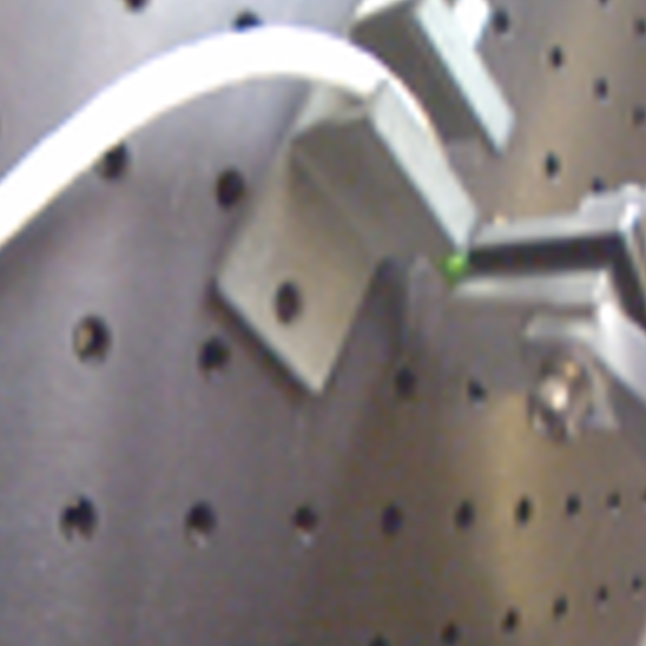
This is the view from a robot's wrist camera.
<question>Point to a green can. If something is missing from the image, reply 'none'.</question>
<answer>none</answer>
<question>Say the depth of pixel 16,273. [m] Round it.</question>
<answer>0.11</answer>
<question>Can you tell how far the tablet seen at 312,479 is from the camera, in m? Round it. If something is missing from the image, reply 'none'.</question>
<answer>none</answer>
